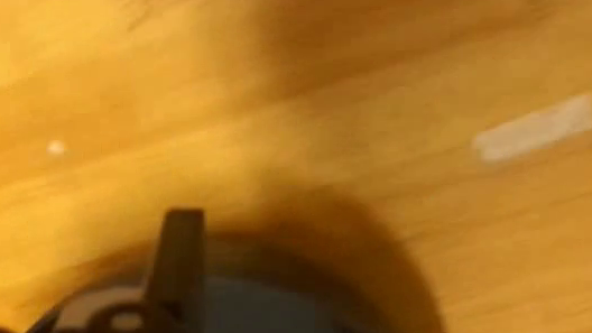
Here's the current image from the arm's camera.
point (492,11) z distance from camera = 0.275 m
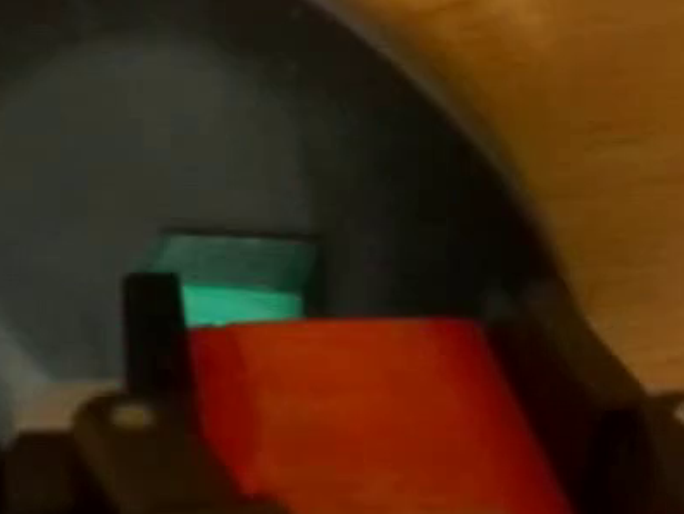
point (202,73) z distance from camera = 0.242 m
